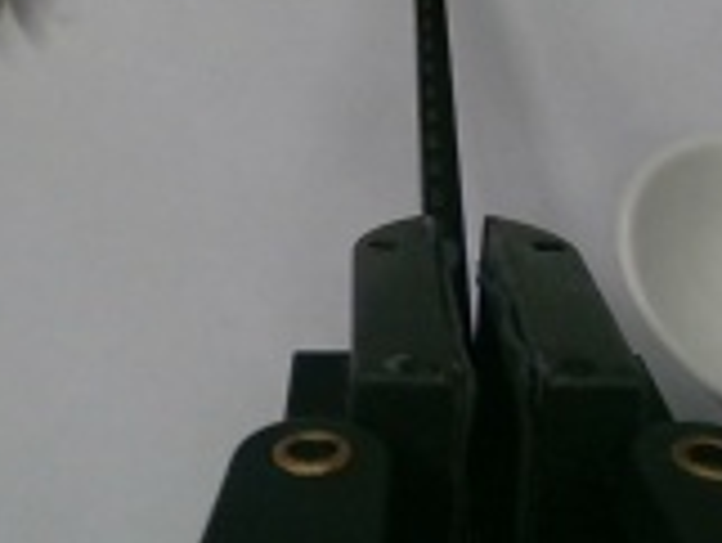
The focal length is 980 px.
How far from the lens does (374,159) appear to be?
0.165 metres

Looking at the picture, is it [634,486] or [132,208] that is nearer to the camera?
[634,486]

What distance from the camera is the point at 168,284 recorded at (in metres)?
0.159

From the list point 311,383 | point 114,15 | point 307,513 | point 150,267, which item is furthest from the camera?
point 114,15

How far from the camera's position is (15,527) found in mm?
145

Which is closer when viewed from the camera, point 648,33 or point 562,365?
point 562,365

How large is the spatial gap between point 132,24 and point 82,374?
68 mm

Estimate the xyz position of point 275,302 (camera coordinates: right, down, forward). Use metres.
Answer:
(-0.014, 0.005, 0.156)

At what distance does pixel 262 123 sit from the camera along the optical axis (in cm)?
17.0

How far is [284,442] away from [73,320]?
0.094 metres

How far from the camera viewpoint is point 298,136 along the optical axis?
0.168m

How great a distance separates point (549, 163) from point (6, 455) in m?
0.098

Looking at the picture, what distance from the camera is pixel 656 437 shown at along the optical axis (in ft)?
0.242

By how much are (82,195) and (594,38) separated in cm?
9.3

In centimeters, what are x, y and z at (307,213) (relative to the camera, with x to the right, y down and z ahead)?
(-0.9, -1.0, 16.2)

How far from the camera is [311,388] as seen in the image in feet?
0.292

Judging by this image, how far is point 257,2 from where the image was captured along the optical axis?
0.180 m

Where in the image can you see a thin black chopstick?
(428,2)
